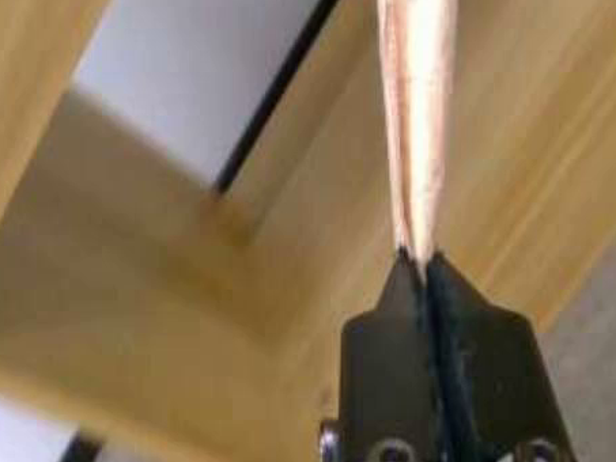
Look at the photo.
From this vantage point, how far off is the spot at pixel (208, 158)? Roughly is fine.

92 centimeters

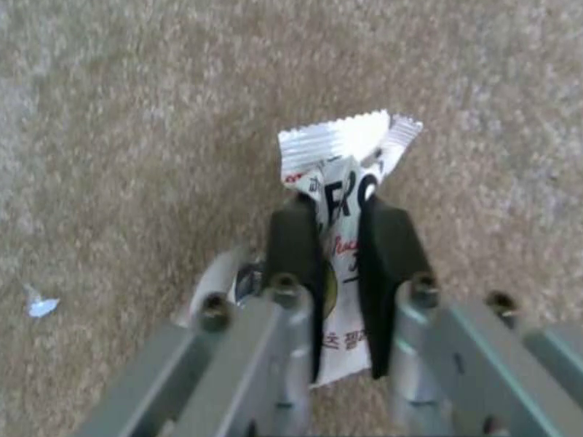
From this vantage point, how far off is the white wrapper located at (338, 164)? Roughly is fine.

12 centimeters

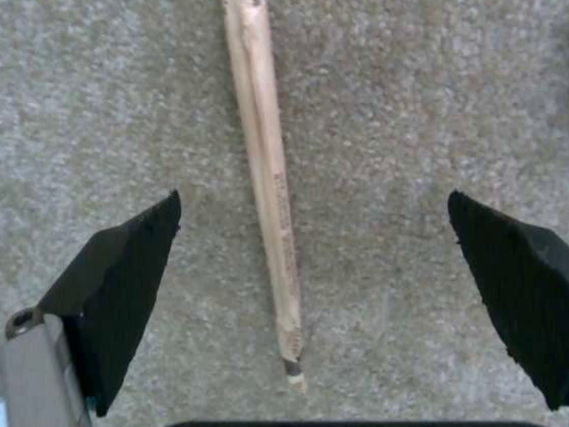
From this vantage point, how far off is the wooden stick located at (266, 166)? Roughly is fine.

14 centimeters

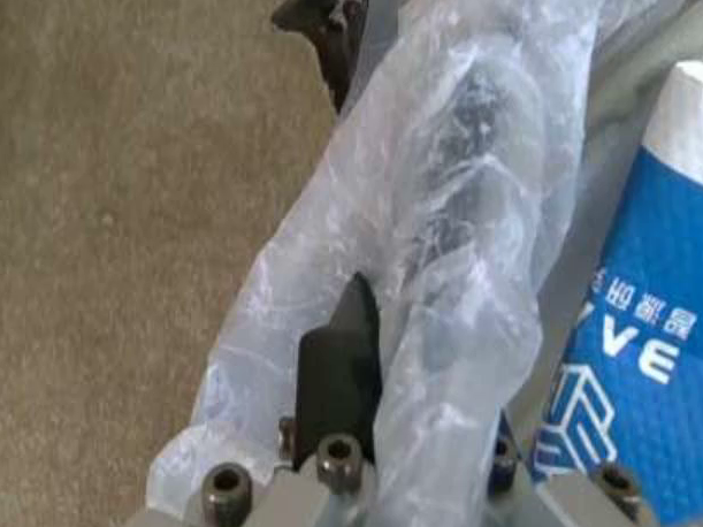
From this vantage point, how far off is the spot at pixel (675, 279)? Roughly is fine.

14 centimeters

